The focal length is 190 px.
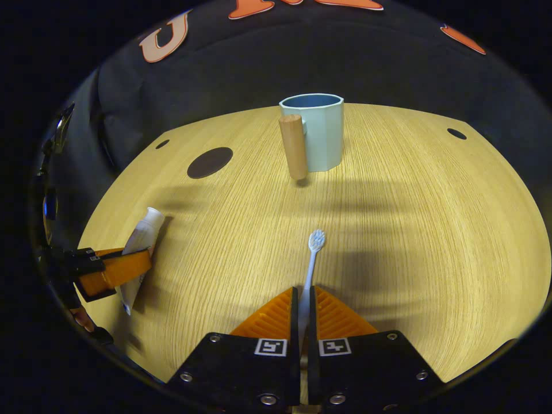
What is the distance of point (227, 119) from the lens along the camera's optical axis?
47.7 cm

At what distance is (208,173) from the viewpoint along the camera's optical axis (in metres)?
0.299

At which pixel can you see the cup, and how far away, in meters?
[318,131], 0.195 meters

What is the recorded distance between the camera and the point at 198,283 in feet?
0.577

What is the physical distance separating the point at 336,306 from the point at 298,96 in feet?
0.873

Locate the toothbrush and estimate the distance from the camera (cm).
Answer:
[311,270], 15.8 cm

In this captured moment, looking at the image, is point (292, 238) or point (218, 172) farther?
point (218, 172)

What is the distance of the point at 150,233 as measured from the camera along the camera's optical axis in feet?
0.659

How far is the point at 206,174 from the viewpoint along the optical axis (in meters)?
0.300

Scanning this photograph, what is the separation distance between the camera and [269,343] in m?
0.062

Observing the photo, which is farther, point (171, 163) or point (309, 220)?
point (171, 163)

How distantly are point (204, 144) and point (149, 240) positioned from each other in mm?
289

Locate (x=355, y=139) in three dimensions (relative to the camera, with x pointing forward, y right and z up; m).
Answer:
(0.284, 0.137, 0.138)

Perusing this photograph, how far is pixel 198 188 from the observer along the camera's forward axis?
0.280m

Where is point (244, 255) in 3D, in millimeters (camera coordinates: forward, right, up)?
(187, -35, -58)

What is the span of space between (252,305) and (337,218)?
136 mm

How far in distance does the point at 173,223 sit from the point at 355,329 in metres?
0.263

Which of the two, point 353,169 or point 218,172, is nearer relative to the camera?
point 353,169

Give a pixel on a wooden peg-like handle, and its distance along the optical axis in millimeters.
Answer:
(293,146), 180 millimeters

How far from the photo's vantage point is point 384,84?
30.1cm
